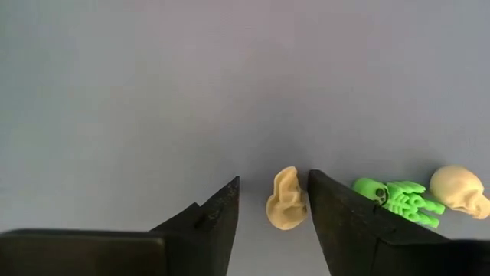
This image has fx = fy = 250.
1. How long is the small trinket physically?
0.9 in
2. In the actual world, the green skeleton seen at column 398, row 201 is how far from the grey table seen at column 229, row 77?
3.3 in
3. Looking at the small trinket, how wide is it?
0.6 in
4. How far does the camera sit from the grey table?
4.0 in
